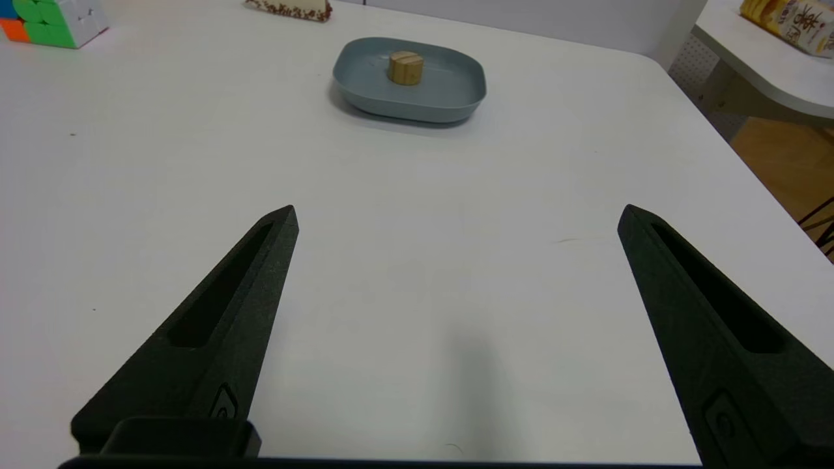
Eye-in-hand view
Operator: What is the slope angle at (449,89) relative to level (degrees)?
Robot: 3°
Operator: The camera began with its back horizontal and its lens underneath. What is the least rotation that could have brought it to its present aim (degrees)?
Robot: 46°
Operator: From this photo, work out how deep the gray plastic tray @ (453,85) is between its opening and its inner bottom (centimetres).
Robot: 2.0 cm
